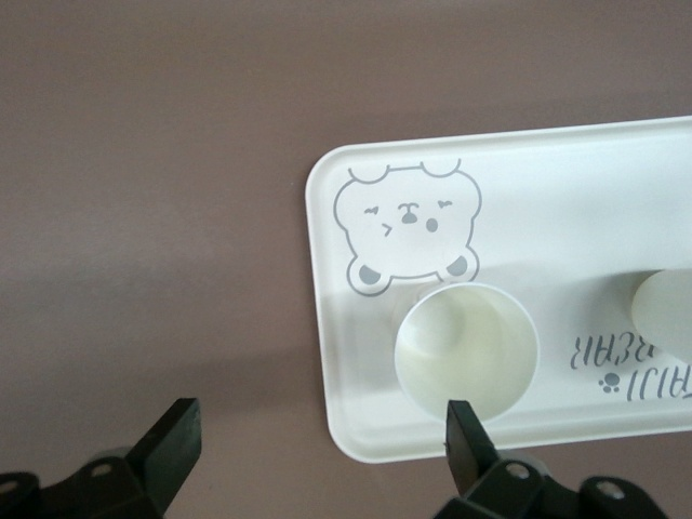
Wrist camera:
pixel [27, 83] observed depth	284mm
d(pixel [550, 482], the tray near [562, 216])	233mm
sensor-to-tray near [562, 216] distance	295mm
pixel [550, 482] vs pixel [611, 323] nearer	Pixel [550, 482]
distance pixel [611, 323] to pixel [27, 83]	442mm
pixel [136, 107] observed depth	286mm
